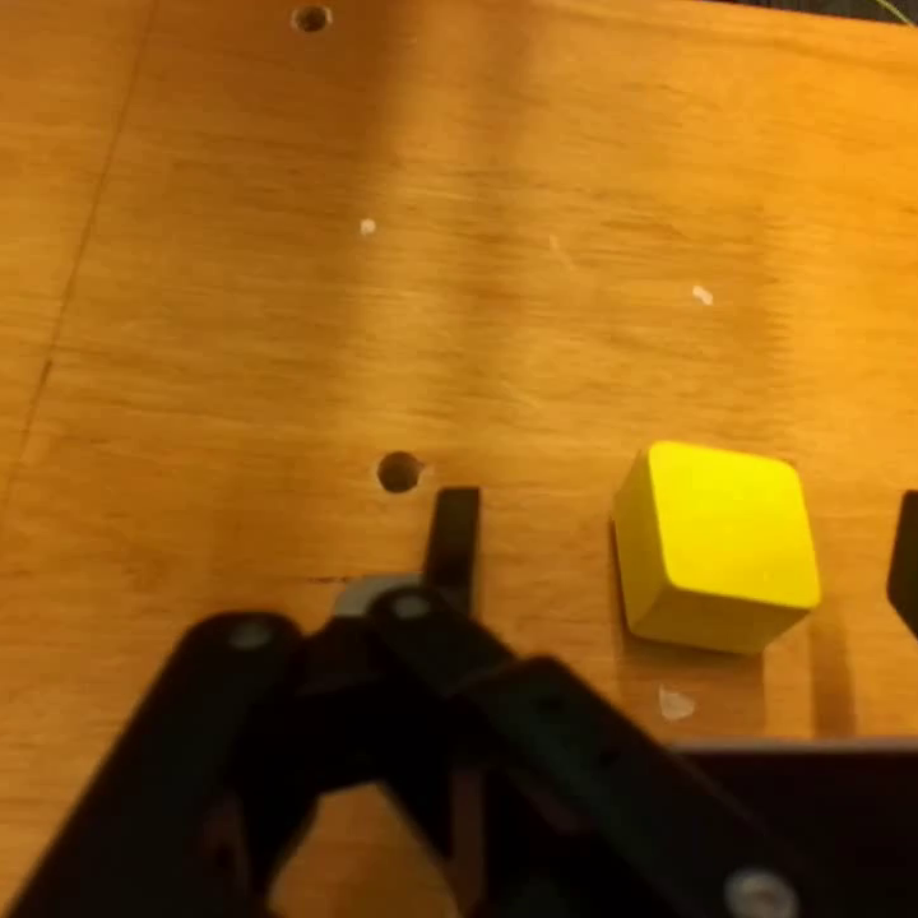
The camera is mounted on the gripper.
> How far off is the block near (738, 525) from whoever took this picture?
0.20 m
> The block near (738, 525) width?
0.04 m
